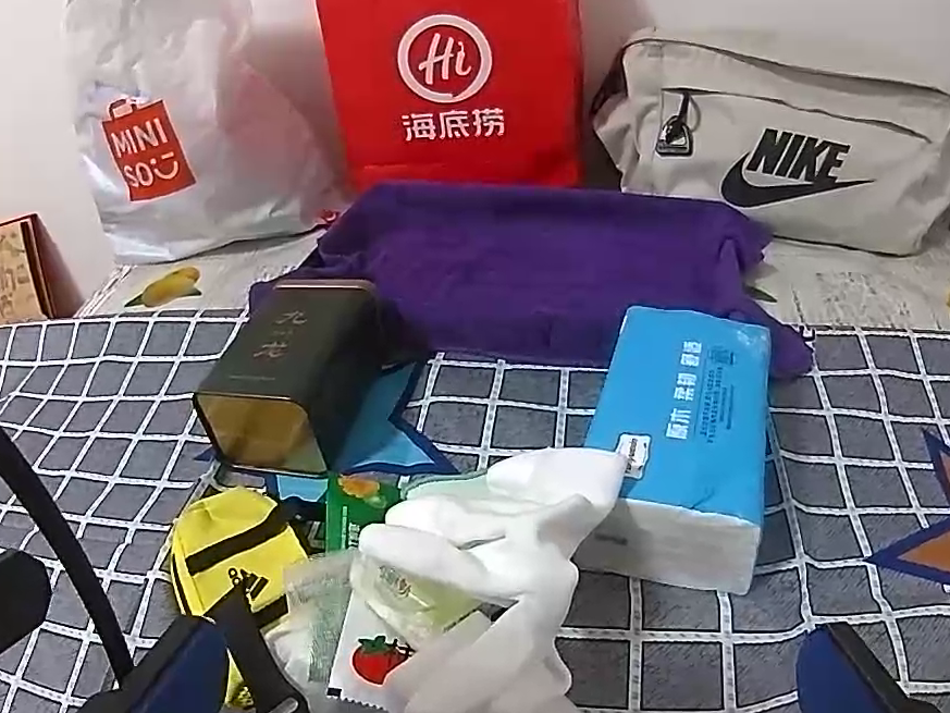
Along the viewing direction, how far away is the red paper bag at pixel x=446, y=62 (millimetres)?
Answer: 531 mm
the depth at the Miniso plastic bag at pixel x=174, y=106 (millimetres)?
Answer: 477 mm
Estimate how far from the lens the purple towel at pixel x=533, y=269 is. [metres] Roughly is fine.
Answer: 0.53 m
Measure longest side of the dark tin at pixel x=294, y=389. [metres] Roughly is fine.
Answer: 0.14 m
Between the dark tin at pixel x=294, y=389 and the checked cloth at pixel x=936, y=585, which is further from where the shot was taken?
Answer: the dark tin
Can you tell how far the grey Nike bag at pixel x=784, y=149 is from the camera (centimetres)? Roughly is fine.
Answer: 52 cm
